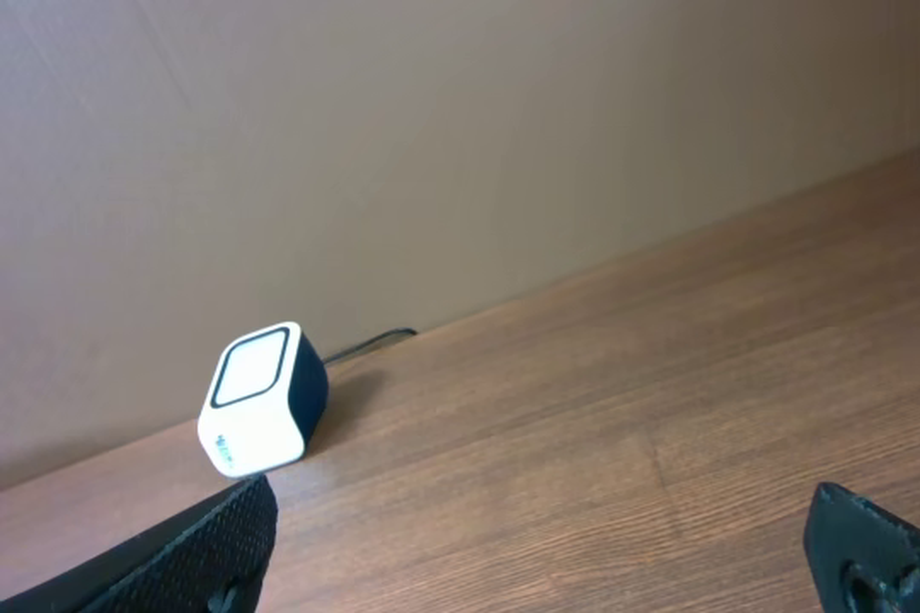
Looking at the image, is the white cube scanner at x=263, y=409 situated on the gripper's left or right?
left

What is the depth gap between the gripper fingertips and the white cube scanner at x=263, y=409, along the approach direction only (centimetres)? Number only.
31.5

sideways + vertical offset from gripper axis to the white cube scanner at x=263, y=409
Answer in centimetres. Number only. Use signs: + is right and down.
(-23.8, 20.4)

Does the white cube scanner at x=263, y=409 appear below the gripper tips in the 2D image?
no

